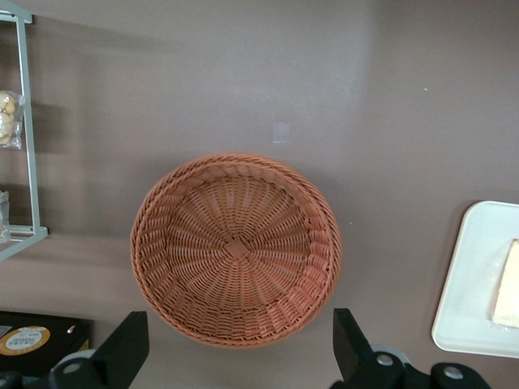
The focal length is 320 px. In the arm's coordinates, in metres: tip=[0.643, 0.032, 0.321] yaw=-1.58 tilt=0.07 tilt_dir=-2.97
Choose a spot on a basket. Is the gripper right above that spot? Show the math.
Basket: at (237, 239)
Going straight down, the gripper lands at: (249, 186)
Gap right in the image ≈ -0.020 m
Gap up in the image ≈ -0.083 m
Image right, in the arm's axes = (cos(yaw), sin(yaw)) = (cos(-1.58), sin(-1.58)) = (-0.009, -1.000)
Image up, in the arm's axes = (-sin(yaw), cos(yaw)) = (1.000, -0.009)
Move = gap right · image right + gap up · image up = -0.020 · (-0.009, -1.000) + (-0.083) · (1.000, -0.009) = (-0.083, 0.021) m
Target = tip + move = (0.643, 0.032) + (-0.083, 0.021) = (0.560, 0.053) m
Distance to move = √((-0.083)² + 0.021²) = 0.086 m
Lined up (within 0.02 m)? 0.086 ≥ 0.02, so no
